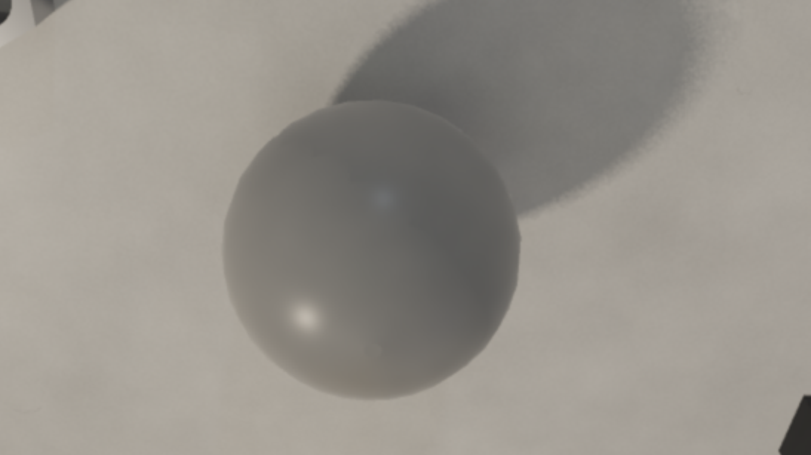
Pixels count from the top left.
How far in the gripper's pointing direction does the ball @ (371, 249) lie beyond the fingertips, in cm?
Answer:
Around 2.9cm.
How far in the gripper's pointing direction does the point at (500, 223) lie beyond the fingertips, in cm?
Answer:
Around 4.0cm.
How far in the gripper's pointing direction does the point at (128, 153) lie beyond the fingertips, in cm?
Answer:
Around 7.9cm.
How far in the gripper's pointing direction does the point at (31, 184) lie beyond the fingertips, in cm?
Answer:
Around 7.8cm.
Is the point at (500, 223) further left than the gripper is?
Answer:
No.
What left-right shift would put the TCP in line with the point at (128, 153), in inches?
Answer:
Left: 2.2in.
